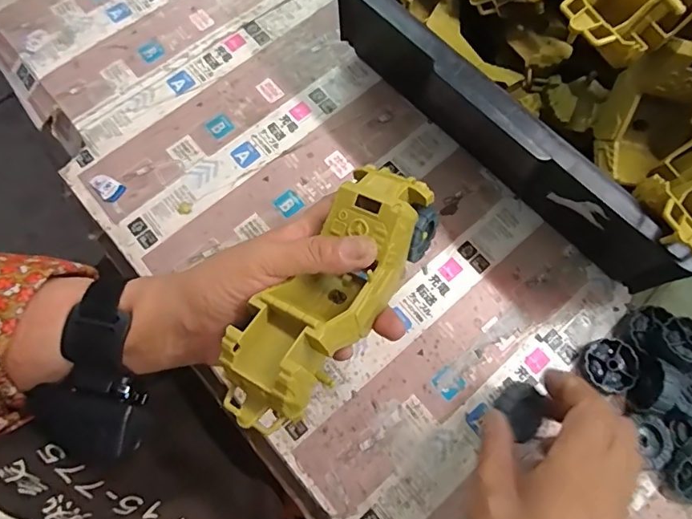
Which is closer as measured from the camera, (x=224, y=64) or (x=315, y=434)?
(x=315, y=434)

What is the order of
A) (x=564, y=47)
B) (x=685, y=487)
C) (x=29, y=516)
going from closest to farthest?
1. (x=29, y=516)
2. (x=685, y=487)
3. (x=564, y=47)

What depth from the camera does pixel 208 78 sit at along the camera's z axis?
43.8cm

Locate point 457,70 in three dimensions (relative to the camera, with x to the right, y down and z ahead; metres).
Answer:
(0.075, -0.127, 0.318)

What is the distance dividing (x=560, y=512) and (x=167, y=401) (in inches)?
12.18

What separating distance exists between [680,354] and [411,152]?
254mm

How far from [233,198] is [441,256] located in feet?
0.586

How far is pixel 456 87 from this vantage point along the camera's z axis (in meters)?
0.312

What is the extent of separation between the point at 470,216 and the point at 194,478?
292 mm

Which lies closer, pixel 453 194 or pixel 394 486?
pixel 394 486

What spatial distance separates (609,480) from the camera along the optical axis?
24.9 cm

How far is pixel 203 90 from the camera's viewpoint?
43.4 centimetres

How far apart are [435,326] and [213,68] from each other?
305 mm

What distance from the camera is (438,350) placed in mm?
367

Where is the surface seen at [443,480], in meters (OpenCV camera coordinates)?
(0.069, 0.157, 0.340)

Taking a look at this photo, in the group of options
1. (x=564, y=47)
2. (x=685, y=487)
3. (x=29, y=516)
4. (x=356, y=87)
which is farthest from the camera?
(x=356, y=87)

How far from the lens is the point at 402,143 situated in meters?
0.417

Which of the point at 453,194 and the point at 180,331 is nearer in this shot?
the point at 180,331

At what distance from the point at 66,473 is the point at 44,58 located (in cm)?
36.9

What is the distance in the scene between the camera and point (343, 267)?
0.913 feet

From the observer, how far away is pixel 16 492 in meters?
0.257

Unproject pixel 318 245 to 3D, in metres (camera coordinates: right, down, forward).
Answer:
(-0.016, -0.008, 0.279)

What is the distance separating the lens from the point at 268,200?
15.88 inches
